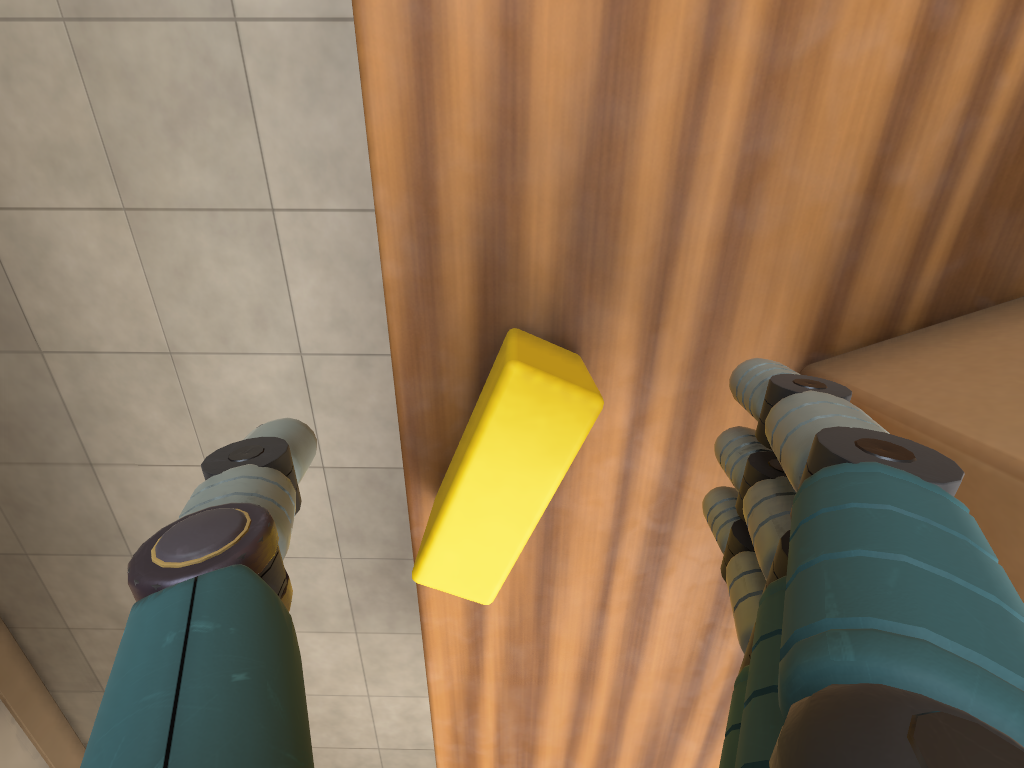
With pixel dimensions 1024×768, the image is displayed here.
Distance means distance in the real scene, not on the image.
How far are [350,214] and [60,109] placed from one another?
0.653 m

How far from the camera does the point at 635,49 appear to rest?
224 millimetres

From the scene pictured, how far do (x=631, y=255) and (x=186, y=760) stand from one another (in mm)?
286

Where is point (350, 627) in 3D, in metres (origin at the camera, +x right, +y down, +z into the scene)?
(-0.598, 0.901, 1.414)

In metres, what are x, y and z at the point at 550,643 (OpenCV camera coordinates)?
(0.040, 0.272, 0.400)

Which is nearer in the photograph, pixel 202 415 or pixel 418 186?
pixel 418 186

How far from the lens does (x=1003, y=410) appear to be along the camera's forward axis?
189 mm

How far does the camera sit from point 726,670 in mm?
412

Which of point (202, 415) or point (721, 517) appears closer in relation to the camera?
point (721, 517)

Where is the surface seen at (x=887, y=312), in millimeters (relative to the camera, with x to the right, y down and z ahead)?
(271, -52, 276)

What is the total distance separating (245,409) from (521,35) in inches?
47.56

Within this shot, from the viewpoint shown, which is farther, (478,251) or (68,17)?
(68,17)

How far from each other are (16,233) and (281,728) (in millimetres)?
1529

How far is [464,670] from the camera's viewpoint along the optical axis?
0.417 m

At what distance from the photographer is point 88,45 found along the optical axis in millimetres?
810

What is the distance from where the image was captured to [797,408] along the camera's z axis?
131mm

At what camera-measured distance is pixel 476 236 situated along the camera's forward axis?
261 millimetres

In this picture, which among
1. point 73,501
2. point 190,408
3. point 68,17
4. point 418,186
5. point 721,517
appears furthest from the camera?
point 73,501

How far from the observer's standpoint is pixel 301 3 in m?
0.781

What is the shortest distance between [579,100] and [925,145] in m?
0.219

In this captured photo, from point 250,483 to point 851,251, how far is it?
0.373 m

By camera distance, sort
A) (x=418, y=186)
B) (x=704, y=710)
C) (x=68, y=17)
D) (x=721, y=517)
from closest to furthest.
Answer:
1. (x=721, y=517)
2. (x=418, y=186)
3. (x=704, y=710)
4. (x=68, y=17)

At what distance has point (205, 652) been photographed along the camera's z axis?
8.1 centimetres
